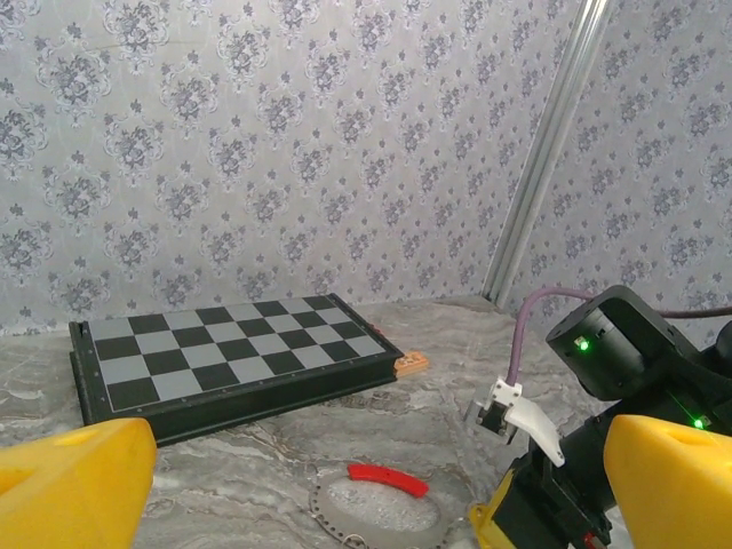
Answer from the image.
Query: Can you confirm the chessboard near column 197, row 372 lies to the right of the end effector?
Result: no
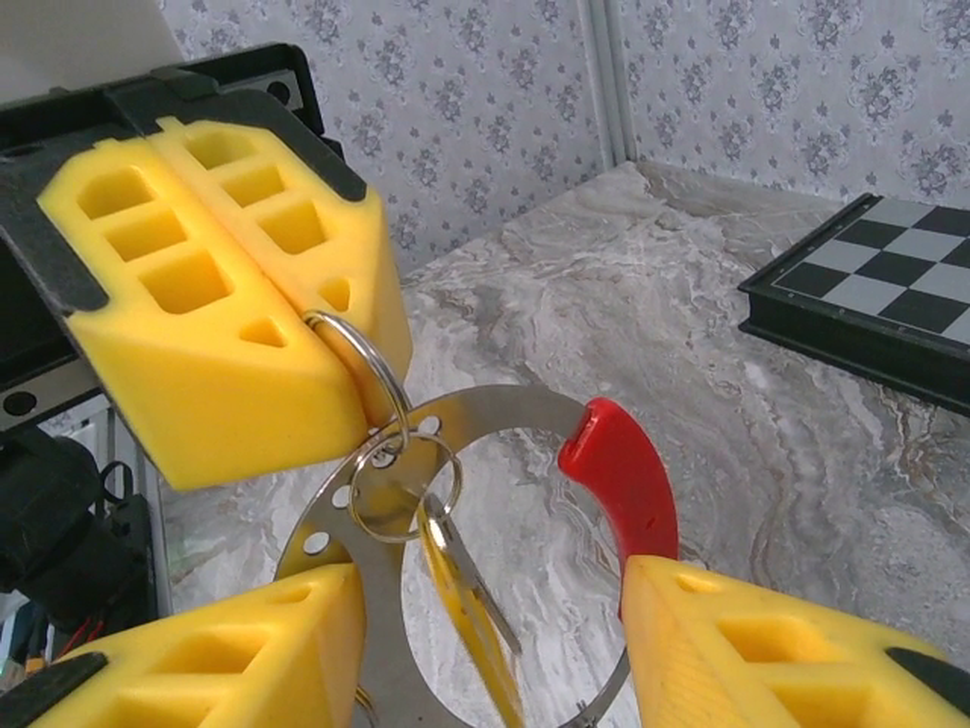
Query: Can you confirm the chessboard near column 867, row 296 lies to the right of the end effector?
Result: yes
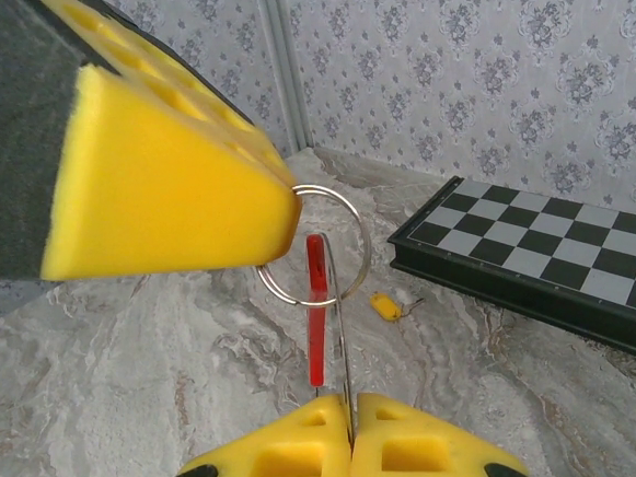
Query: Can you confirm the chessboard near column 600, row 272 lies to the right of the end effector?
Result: yes
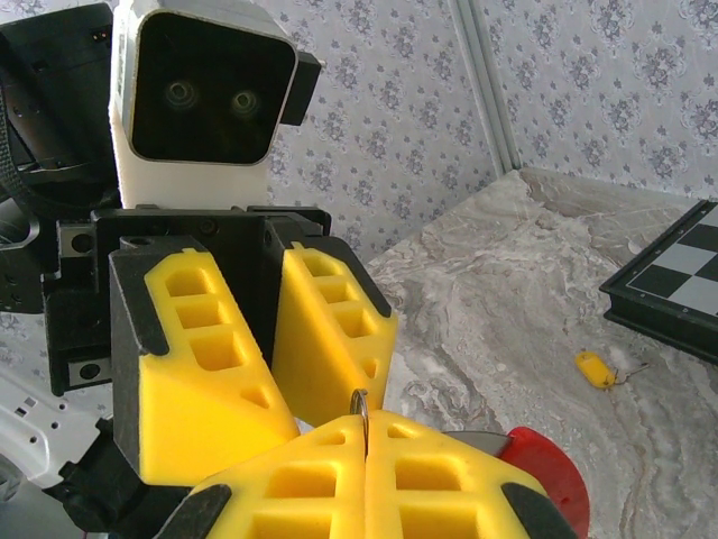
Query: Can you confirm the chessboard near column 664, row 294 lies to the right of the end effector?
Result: yes
